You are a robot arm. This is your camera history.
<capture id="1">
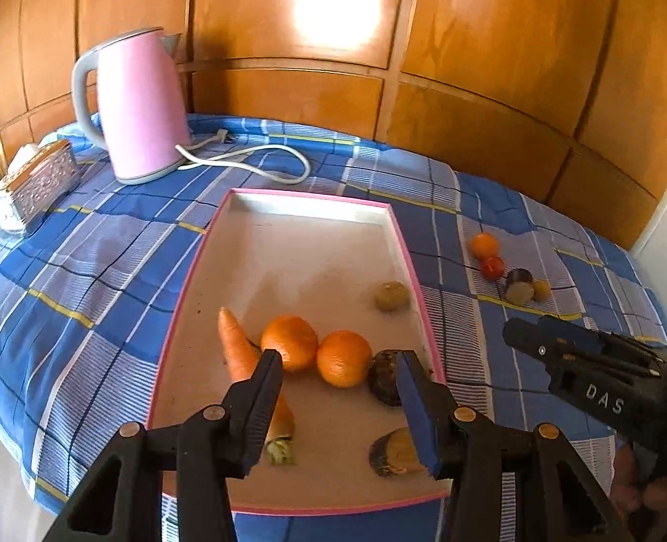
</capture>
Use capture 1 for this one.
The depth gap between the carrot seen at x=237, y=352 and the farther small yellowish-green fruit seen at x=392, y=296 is 6.4 centimetres.
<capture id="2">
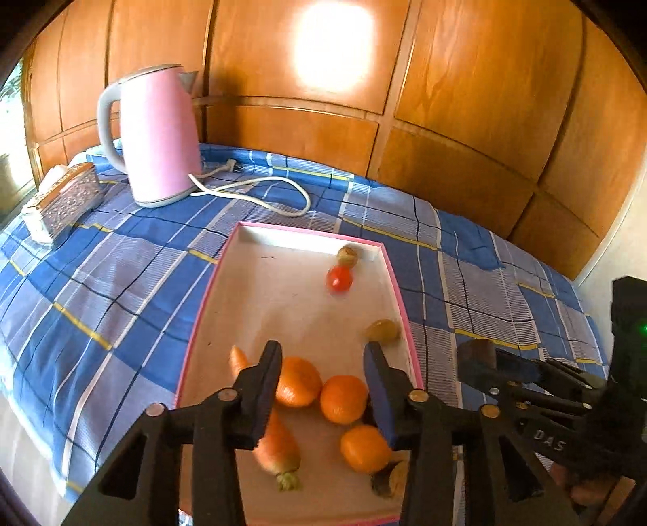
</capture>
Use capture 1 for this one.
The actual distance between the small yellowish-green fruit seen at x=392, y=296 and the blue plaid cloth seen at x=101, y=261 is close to 30.9 centimetres.
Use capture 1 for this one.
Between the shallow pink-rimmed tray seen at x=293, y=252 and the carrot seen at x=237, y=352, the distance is 13.3 centimetres.
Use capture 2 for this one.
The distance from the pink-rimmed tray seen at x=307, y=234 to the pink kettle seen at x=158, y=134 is 28.7 centimetres.
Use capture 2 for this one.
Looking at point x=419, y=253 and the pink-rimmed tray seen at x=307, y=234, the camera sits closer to the pink-rimmed tray seen at x=307, y=234.
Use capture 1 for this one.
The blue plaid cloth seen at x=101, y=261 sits 25.1 centimetres from the camera.
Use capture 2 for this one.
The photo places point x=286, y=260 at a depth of 29.5 centimetres.
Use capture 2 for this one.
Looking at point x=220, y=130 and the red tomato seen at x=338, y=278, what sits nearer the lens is the red tomato seen at x=338, y=278.
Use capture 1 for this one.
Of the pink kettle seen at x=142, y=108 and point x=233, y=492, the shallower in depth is point x=233, y=492.
